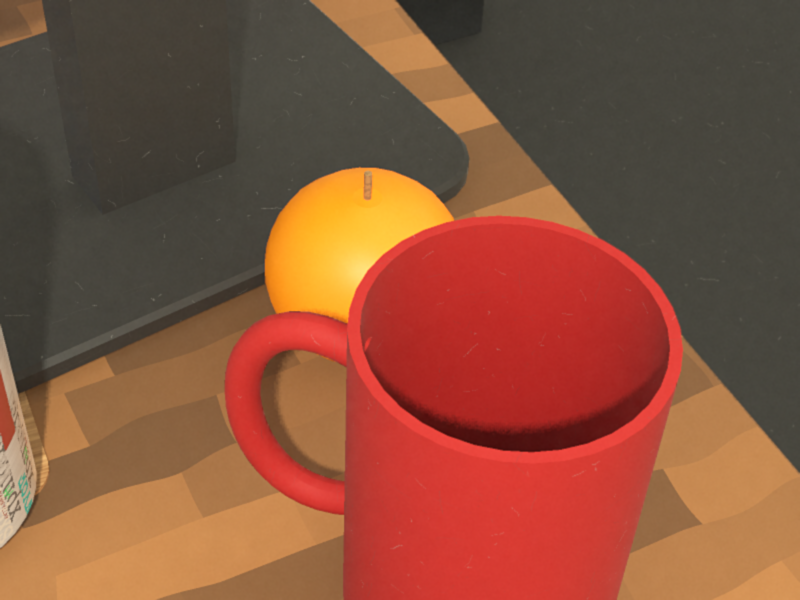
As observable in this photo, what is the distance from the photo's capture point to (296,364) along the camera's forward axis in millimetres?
469

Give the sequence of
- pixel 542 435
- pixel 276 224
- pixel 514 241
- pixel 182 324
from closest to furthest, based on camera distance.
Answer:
pixel 514 241, pixel 542 435, pixel 276 224, pixel 182 324

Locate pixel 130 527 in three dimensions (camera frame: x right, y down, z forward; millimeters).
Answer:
(-82, 69, 421)

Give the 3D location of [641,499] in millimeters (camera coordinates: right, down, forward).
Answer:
(60, 49, 344)

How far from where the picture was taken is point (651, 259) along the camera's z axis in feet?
6.06

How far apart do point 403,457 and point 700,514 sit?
0.500 feet

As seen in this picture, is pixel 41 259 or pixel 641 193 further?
pixel 641 193

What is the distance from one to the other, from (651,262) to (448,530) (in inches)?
61.31

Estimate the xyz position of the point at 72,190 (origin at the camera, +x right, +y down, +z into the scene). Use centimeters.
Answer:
(-12.0, -4.0, 50.8)

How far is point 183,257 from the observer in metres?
0.49

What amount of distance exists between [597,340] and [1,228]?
0.23 metres

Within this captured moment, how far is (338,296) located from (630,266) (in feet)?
0.37

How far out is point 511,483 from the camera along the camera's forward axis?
1.006 feet

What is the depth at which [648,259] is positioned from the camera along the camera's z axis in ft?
6.06

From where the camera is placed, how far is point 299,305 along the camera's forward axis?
1.432 ft

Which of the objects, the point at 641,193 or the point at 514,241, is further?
the point at 641,193

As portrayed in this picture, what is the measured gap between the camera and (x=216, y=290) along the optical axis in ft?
1.57

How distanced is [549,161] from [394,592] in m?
1.66

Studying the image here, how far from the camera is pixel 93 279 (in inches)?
18.79

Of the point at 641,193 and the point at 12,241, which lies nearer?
the point at 12,241

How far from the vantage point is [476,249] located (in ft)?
1.18

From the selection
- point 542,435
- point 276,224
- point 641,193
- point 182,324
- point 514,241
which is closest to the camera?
point 514,241

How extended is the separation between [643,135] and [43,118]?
1582mm
